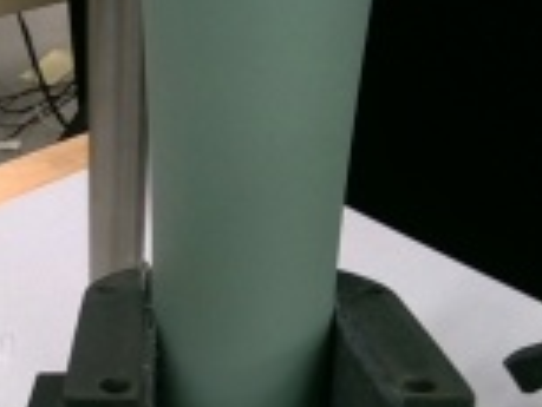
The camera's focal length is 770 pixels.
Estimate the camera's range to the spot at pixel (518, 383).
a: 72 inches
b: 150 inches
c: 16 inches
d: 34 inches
c
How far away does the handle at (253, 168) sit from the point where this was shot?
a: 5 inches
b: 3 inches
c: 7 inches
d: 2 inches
b
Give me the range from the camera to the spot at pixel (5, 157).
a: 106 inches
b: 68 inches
b
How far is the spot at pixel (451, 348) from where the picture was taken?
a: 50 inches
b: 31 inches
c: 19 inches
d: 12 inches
c
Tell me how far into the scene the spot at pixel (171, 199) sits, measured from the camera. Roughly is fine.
3 inches.
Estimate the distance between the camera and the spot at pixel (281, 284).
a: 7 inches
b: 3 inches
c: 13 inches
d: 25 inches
b
